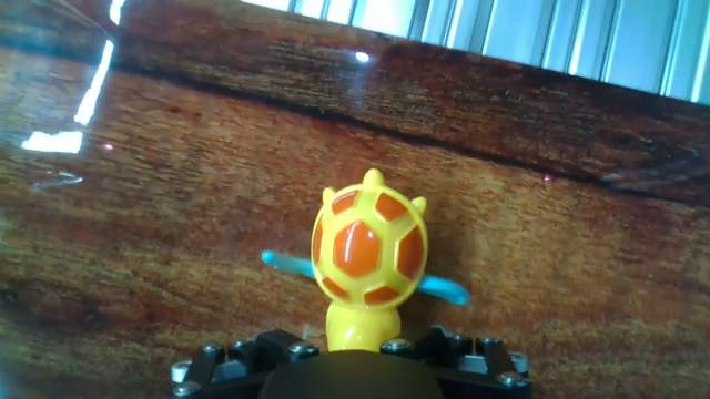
<question>Am I right that the surface at 324,278 is closer to the camera than the surface at 264,183, or not? Yes or no?</question>
<answer>yes</answer>
<question>I need to know if the surface at 663,183 is closer than 20 inches to the camera. Yes or no?</question>
<answer>yes</answer>
<question>Is the surface at 290,112 nearer than 10 inches to the camera or not? Yes or no?</question>
<answer>no</answer>
<question>Quick one: depth of the surface at 629,361? Use inches.</question>
<answer>12 inches</answer>
